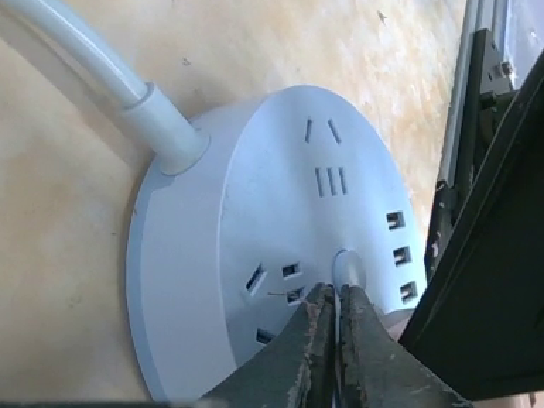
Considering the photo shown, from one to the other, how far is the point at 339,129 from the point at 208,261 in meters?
0.065

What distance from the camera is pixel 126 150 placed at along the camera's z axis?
0.505ft

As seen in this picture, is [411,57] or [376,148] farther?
[411,57]

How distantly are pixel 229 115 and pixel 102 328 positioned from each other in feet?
0.194

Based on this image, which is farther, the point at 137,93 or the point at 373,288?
the point at 373,288

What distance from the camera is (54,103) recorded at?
0.139m

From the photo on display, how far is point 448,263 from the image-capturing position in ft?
0.397

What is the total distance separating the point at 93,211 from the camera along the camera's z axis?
0.143 meters

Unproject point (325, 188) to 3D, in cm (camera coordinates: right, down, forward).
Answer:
(1.5, -0.4, 16.7)

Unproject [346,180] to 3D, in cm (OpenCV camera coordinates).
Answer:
(2.2, -0.7, 17.5)

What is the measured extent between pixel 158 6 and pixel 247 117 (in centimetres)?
4.9

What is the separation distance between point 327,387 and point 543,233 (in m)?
0.053

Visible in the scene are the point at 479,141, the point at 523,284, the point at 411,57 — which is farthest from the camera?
the point at 479,141

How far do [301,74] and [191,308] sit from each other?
12.3cm

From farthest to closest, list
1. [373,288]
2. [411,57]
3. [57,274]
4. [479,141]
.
[479,141] > [411,57] > [373,288] > [57,274]

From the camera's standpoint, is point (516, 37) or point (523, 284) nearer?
point (523, 284)

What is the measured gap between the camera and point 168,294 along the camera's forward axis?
13.6 centimetres

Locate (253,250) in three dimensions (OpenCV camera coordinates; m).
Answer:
(-0.004, 0.011, 0.140)

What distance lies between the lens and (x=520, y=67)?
0.553m

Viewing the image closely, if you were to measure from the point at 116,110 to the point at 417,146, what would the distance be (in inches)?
7.60

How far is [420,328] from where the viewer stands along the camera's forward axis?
127mm

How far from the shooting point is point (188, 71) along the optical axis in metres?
0.178

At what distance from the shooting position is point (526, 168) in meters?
0.108
